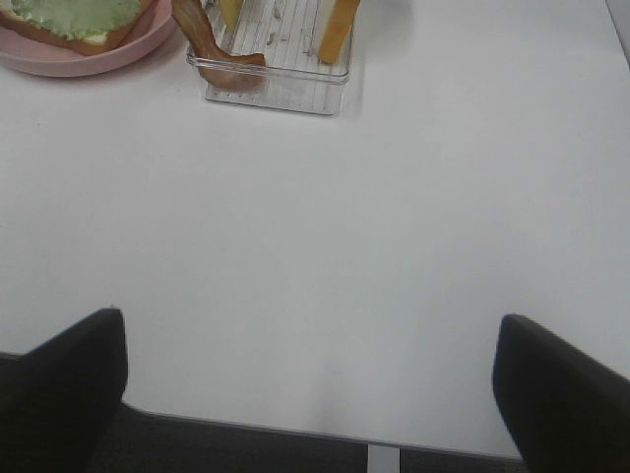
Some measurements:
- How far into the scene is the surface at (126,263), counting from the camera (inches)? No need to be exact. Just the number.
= 14
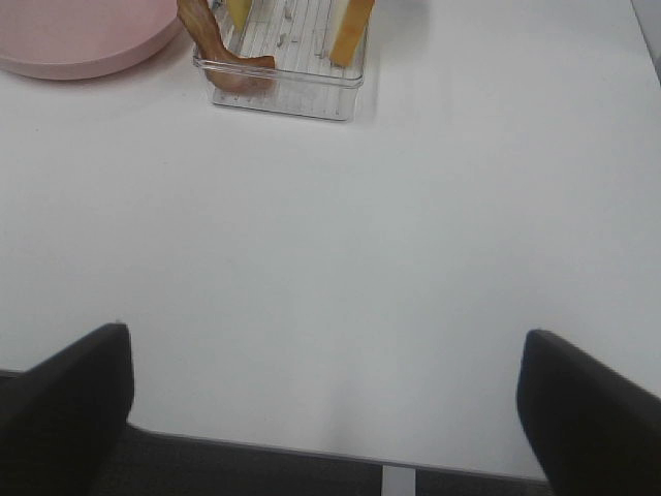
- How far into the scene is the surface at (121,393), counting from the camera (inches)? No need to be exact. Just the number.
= 4
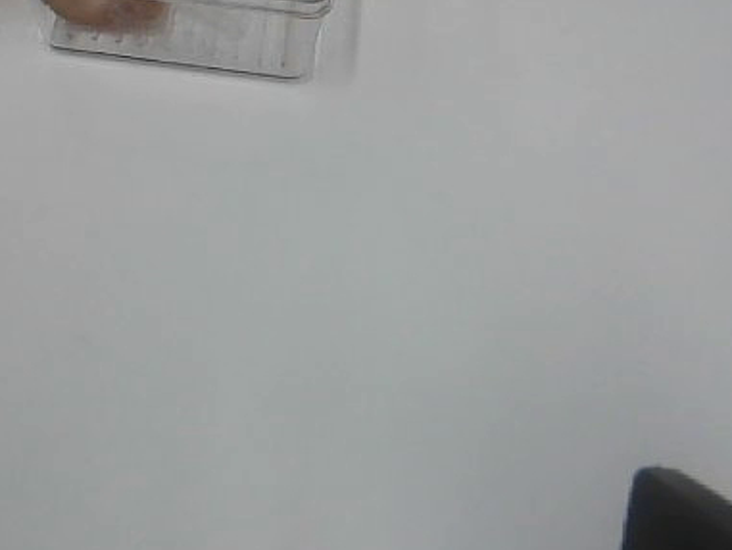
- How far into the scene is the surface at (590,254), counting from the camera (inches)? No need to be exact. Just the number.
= 16
